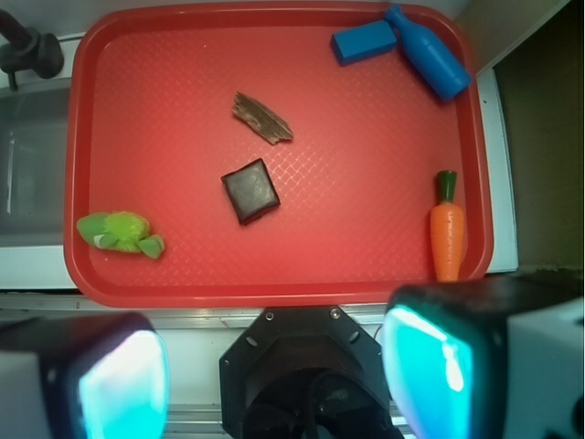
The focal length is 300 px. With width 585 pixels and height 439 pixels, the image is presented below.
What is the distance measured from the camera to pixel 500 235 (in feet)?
0.973

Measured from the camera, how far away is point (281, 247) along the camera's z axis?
292 millimetres

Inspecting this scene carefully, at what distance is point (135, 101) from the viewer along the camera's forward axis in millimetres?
298

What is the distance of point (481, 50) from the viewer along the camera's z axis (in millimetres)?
282

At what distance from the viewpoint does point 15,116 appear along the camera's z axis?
30.2 cm

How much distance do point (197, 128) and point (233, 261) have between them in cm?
13.6

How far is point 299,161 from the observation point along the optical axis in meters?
0.299

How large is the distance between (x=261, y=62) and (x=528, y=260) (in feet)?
1.108

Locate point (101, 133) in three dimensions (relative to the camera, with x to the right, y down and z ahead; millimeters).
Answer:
(-177, -90, 295)

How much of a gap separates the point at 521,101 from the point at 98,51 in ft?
1.428

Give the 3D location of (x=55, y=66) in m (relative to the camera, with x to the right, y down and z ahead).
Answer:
(-0.236, -0.167, 0.295)

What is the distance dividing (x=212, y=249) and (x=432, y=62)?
11.07 inches

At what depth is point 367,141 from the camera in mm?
301

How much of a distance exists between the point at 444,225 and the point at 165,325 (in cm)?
28.1

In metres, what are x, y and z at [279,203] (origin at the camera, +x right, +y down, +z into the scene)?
(0.001, -0.019, 0.282)

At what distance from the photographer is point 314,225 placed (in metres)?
0.295

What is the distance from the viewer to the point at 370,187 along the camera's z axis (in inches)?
11.75

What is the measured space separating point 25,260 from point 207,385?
0.227m
